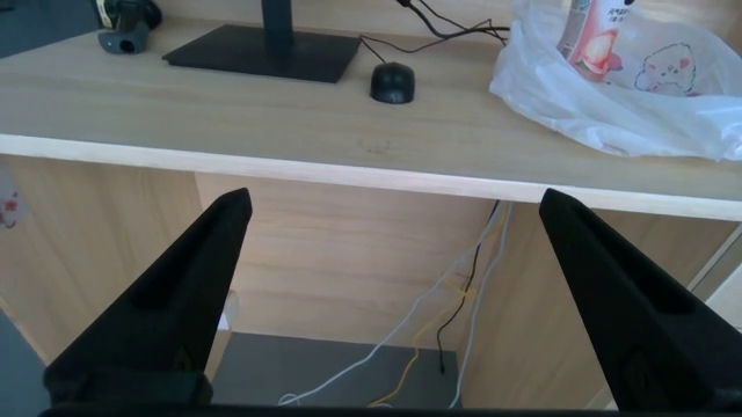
<question>Would denying that the bottle seen at x=596, y=16 is to the left of the mouse seen at x=392, y=80 be a mistake?
[A] yes
[B] no</question>
<answer>B</answer>
<question>Which vertical edge of the picture, right or left, is furthest from the bottle seen at x=596, y=16?
[A] left
[B] right</question>
<answer>A</answer>
<question>Suppose you tipped the photo onto its side so its top edge faced right. Which of the bottle seen at x=596, y=16 or the mouse seen at x=392, y=80 would sit nearer the left edge?
[A] the bottle
[B] the mouse</question>
<answer>B</answer>
